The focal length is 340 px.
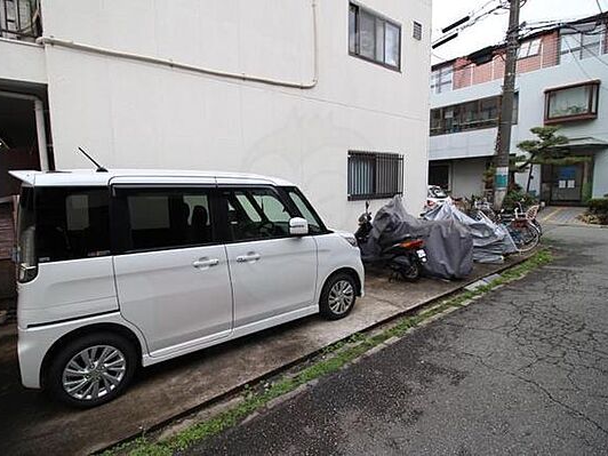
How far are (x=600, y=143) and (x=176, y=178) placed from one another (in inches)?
762

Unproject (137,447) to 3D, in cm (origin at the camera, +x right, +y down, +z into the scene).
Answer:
(-114, 150, 229)

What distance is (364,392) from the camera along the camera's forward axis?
9.49 feet

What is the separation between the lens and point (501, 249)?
7371mm

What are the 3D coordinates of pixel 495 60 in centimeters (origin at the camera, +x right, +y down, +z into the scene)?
(1068, -938, 1927)

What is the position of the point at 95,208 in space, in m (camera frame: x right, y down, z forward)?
(-1.68, -0.16, 2.69)

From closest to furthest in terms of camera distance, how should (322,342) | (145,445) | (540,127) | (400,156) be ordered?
(145,445) → (322,342) → (400,156) → (540,127)

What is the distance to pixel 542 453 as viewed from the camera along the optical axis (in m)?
2.20

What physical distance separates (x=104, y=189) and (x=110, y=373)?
4.92 feet

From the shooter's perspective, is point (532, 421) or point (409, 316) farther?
point (409, 316)

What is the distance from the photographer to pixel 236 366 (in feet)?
10.7

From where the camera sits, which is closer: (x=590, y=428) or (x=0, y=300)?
(x=590, y=428)

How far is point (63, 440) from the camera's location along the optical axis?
91.8 inches

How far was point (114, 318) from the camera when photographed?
2.69 m

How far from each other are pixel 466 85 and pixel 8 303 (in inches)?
938

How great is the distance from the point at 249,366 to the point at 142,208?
69.5 inches

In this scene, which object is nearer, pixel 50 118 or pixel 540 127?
pixel 50 118

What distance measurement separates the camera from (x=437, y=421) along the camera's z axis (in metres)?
2.53

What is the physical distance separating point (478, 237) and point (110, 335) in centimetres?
706

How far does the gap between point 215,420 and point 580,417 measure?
2.69m

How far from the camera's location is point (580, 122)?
657 inches

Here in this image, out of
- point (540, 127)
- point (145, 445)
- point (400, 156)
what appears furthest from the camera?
point (540, 127)

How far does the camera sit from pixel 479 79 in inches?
805
